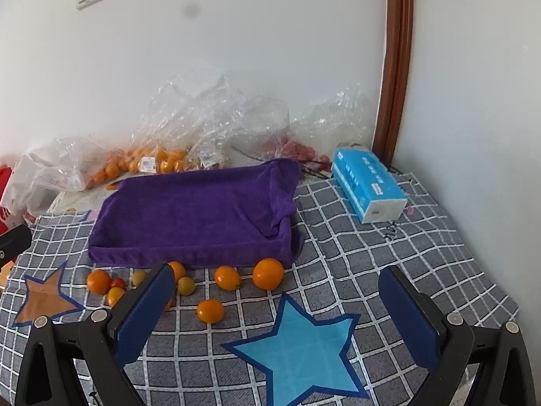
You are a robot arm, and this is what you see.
Claim one: the towel at pixel 225,217 is longer than the blue tissue pack. Claim two: the towel at pixel 225,217 is shorter than the blue tissue pack. Which one can be accepted, claim two or claim one? -> claim one
If I stand where the camera is, which way do I move my hand to go from the blue tissue pack to the orange at pixel 268,271, left or right? -> left
After a horizontal flip of the picture, which one should I tell a viewer is the leftmost, the blue tissue pack or the orange at pixel 268,271? -> the blue tissue pack
With scissors working down from the picture's top, which of the orange at pixel 268,271 or the blue tissue pack do they reach first? -> the blue tissue pack
Would a sticker reading 'bigger of the pair' be misplaced if it went on the blue tissue pack rather than the orange at pixel 268,271? -> no
